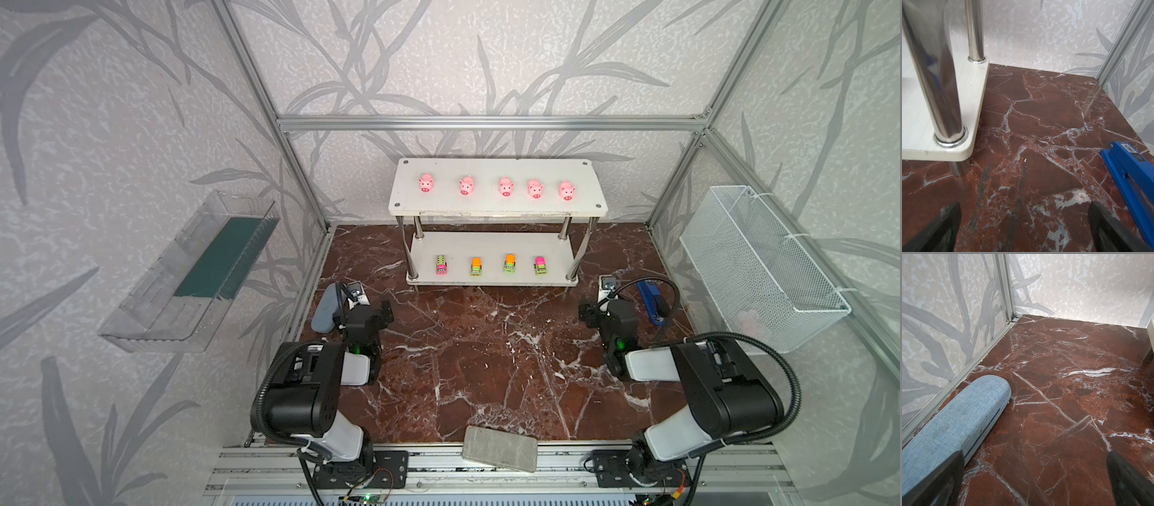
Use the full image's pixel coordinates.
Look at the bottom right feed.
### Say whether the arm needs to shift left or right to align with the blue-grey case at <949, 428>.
Left, no doubt.

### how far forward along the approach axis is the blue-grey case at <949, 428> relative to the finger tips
I'd say 56 millimeters.

